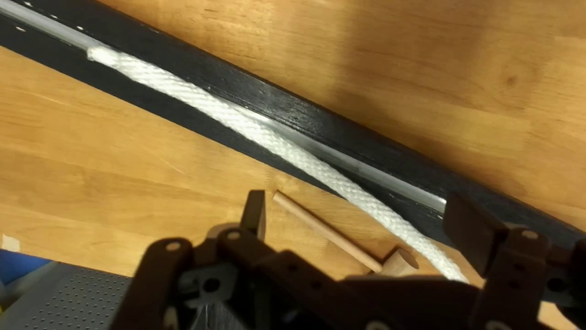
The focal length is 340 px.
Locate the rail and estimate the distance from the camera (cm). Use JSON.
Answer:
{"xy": [320, 120], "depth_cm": 29.3}

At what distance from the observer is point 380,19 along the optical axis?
12.08 inches

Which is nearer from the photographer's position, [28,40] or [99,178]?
[28,40]

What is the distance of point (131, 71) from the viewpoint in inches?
10.86

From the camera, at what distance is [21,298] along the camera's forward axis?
3.222 feet

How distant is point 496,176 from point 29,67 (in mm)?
502

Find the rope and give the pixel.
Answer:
[274, 142]

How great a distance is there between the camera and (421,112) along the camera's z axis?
335 millimetres

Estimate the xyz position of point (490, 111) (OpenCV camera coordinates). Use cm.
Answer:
(19.2, -5.4, 32.9)

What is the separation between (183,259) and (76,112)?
0.343 metres

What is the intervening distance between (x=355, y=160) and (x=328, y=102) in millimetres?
71

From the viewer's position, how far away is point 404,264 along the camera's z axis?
38.0cm

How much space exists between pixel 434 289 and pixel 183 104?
0.255m

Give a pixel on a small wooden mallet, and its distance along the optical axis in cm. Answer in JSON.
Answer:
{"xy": [329, 231], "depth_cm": 38.7}

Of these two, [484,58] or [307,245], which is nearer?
[484,58]

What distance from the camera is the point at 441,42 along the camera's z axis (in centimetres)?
31.0

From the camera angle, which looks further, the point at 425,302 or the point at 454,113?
the point at 454,113

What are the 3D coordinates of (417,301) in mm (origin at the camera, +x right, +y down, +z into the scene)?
(32, 35, 87)

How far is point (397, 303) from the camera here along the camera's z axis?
87 millimetres

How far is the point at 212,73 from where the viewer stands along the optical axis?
0.923ft
